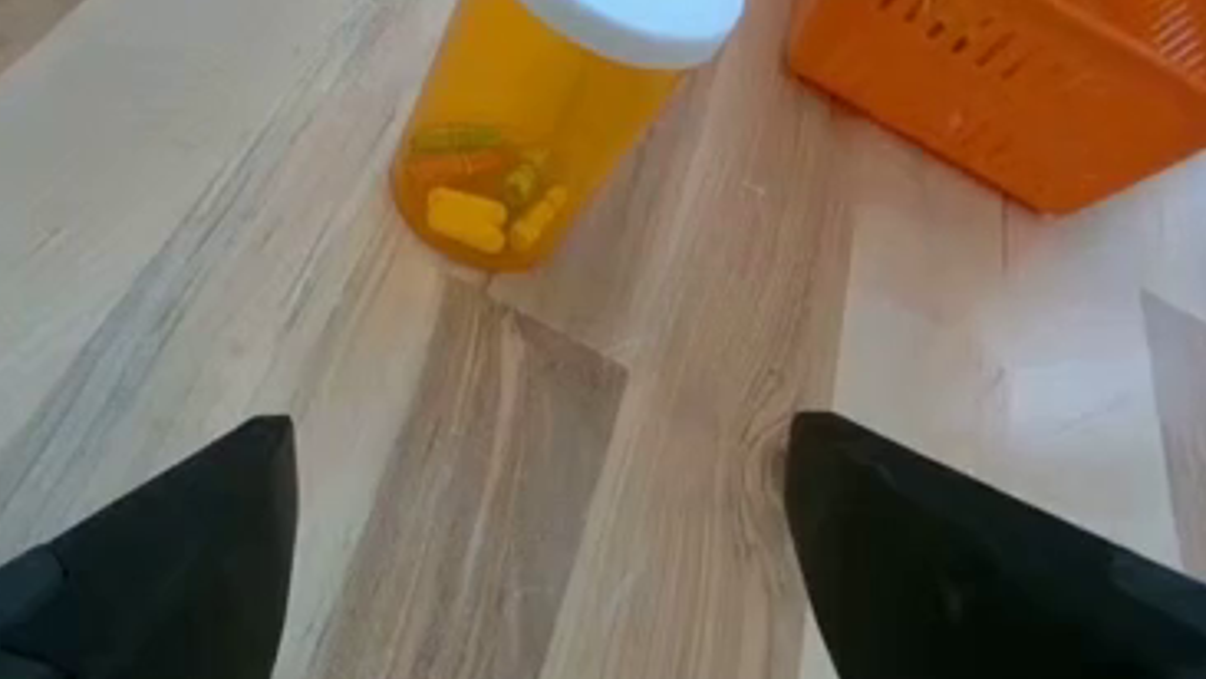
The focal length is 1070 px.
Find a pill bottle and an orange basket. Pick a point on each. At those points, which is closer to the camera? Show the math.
Pill bottle: at (598, 8), depth: about 16.0 cm
Orange basket: at (1065, 87), depth: about 26.3 cm
Compare the depths: 16.0 < 26.3
Answer: pill bottle
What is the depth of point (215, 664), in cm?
8.1
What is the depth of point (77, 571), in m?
0.071
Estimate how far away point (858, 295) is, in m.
0.249
